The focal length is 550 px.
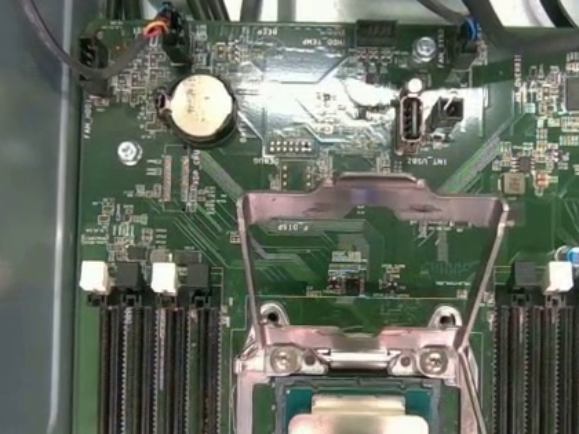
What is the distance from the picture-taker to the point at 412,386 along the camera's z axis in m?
0.164

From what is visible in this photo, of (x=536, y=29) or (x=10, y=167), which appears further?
(x=536, y=29)

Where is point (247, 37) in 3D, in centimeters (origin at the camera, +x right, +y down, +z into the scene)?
(-1.3, -5.9, 18.7)

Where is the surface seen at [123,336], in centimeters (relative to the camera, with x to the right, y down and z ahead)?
(-5.3, 3.8, 17.6)

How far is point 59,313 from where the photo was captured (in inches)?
6.85

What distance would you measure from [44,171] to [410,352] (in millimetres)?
124

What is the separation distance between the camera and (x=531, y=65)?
179 mm

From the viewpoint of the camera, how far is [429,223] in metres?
0.174

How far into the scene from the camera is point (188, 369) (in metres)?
0.174

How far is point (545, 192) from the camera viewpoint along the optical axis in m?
0.173

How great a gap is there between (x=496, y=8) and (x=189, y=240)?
0.135 metres

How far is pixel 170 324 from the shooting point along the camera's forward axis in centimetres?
17.4

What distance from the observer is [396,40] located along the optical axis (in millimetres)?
183

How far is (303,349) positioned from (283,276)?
24 millimetres

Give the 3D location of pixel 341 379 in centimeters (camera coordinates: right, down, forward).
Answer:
(1.6, 5.1, 16.6)

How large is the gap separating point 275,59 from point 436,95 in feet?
0.178

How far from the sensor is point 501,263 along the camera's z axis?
171 mm

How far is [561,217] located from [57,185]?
162 millimetres

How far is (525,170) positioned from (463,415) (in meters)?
0.082

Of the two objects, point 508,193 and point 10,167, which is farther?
point 508,193
